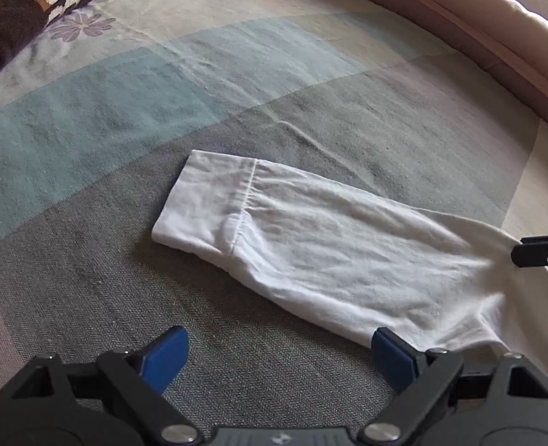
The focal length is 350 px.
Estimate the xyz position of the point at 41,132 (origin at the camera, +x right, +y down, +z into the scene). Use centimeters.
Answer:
(-19.7, -8.0, 23.7)

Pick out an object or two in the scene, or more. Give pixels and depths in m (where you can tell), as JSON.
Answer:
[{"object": "bed", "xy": [238, 91], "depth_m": 0.314}, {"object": "folded brown garment", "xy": [11, 8]}, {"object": "cuff", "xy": [201, 212], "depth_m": 0.211}]

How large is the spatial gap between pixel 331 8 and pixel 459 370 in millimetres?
683

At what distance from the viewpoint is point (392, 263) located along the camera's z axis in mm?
222

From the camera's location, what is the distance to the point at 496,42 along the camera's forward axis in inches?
22.02

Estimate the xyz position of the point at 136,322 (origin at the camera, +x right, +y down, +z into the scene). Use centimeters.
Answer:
(-7.3, 5.2, 16.8)

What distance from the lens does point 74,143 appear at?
0.774 feet

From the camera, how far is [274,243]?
0.693 feet

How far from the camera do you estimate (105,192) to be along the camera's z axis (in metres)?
0.215

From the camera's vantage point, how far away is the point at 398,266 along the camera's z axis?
0.221 meters

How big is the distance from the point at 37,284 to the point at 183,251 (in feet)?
0.311

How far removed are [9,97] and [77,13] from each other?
0.800ft

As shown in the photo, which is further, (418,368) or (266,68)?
(266,68)

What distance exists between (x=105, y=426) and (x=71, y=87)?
0.331 metres

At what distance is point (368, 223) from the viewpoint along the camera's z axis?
0.240 m

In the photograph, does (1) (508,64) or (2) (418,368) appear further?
(1) (508,64)

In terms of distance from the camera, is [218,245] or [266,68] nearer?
[218,245]

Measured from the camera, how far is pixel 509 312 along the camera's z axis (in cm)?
20.6
